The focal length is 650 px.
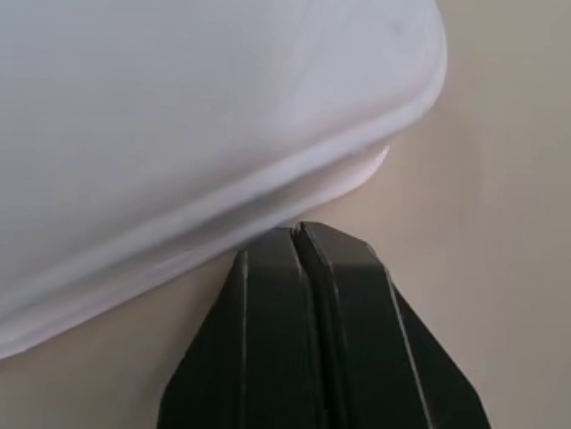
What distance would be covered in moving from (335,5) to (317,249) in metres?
0.04

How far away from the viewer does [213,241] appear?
8.2 centimetres

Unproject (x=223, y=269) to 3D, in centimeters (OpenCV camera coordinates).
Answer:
(-0.9, 0.8, 9.0)

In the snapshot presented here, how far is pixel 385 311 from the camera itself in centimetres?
6.7

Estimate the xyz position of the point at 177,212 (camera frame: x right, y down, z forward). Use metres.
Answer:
(-0.013, 0.000, 0.078)

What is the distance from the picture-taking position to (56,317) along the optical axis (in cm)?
8.0

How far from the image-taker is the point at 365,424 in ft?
0.18

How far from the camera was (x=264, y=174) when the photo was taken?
0.08 m

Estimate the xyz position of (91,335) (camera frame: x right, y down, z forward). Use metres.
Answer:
(-0.027, 0.017, 0.090)

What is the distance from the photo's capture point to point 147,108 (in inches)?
3.16

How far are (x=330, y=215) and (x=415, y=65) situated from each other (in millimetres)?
25

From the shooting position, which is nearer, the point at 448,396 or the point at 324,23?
the point at 448,396

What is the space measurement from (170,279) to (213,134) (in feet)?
0.07

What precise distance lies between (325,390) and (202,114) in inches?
1.49

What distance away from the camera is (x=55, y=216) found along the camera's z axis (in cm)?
7.5

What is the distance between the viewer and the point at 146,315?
0.09m

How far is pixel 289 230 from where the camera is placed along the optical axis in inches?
2.80
